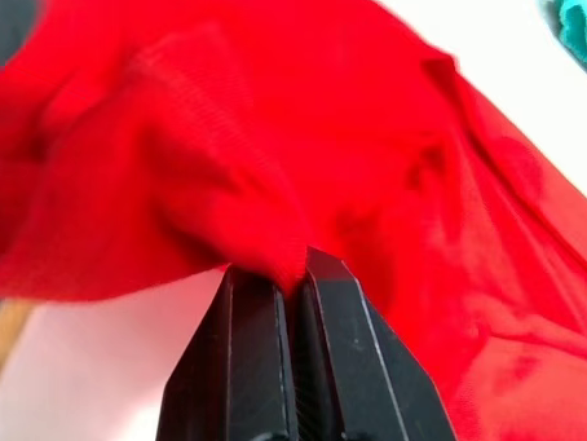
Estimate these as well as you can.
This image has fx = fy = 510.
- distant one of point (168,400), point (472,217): point (472,217)
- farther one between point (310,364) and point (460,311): point (460,311)
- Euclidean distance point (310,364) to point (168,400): 19 mm
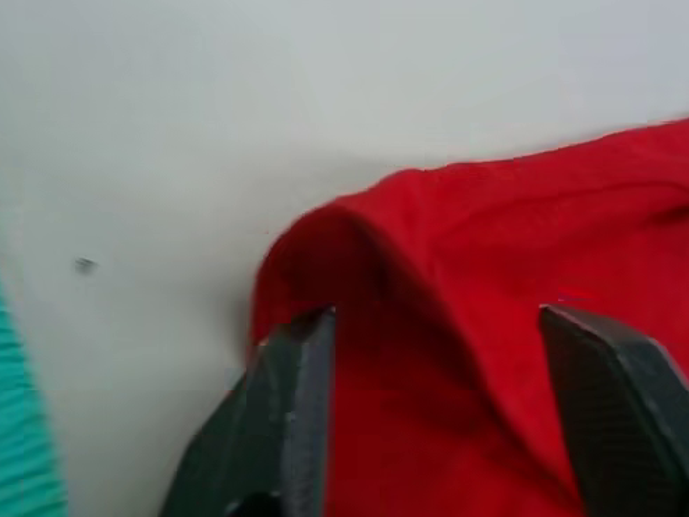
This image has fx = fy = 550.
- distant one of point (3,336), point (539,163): point (539,163)
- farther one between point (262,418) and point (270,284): point (270,284)
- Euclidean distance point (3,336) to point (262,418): 59 mm
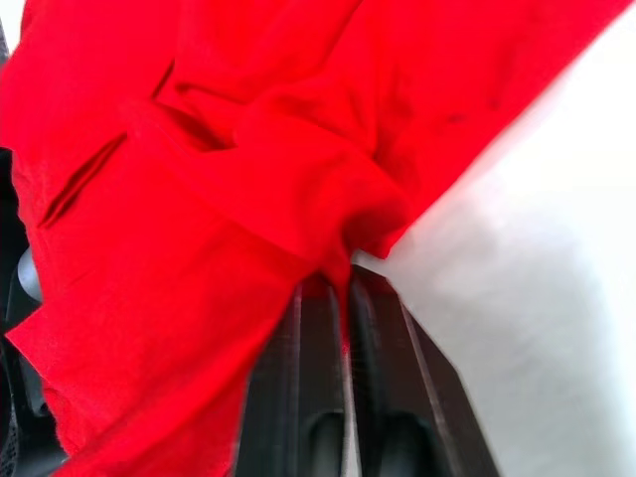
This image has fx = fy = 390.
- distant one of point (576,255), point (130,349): point (130,349)
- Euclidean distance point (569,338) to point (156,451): 107 mm
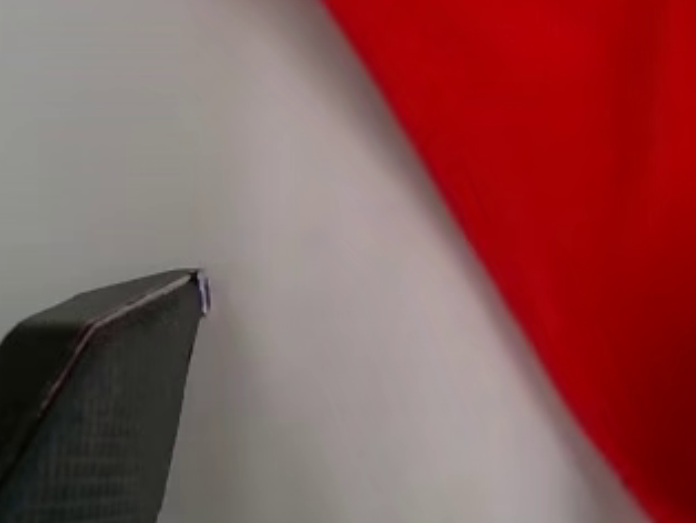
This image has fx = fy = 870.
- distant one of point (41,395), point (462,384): point (462,384)
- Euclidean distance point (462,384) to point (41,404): 55 mm
